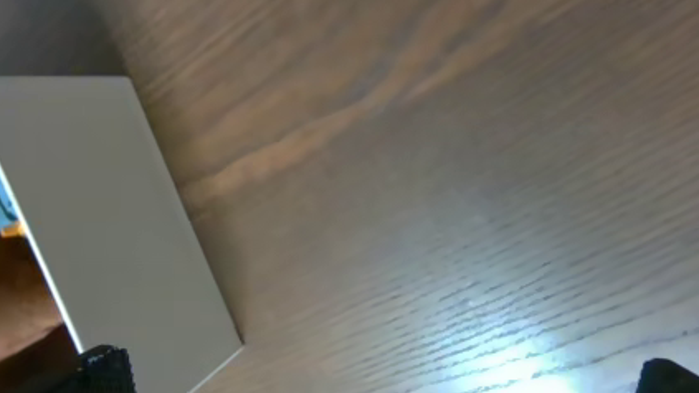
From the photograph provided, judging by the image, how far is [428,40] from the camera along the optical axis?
0.880 feet

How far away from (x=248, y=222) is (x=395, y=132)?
0.108 metres

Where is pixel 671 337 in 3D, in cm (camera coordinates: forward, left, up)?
(25.3, -15.9, -7.0)

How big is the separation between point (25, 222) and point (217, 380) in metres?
0.170

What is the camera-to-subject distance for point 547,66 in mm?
250

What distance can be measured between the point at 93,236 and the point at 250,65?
123mm

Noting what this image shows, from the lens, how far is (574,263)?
263 millimetres

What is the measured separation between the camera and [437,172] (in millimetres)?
280

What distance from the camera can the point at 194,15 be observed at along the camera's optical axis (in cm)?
31.4

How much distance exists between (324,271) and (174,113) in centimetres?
13.3

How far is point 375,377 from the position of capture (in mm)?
318

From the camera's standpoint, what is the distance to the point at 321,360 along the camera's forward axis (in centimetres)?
33.0

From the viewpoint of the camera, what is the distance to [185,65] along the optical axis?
1.059 feet

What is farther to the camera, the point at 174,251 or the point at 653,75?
the point at 174,251

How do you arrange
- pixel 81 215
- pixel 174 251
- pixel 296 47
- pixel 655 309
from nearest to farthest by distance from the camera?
pixel 655 309 < pixel 81 215 < pixel 296 47 < pixel 174 251

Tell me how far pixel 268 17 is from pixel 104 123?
110mm

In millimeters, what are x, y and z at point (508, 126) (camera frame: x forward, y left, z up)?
(262, -79, 35)

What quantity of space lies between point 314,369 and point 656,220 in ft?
0.693

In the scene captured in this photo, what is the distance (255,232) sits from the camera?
32.8 centimetres

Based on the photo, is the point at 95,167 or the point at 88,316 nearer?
the point at 88,316

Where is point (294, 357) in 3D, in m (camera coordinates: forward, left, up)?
(0.336, 0.034, -0.100)

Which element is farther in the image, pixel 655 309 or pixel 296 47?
pixel 296 47

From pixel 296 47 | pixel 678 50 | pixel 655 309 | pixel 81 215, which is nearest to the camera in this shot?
pixel 678 50
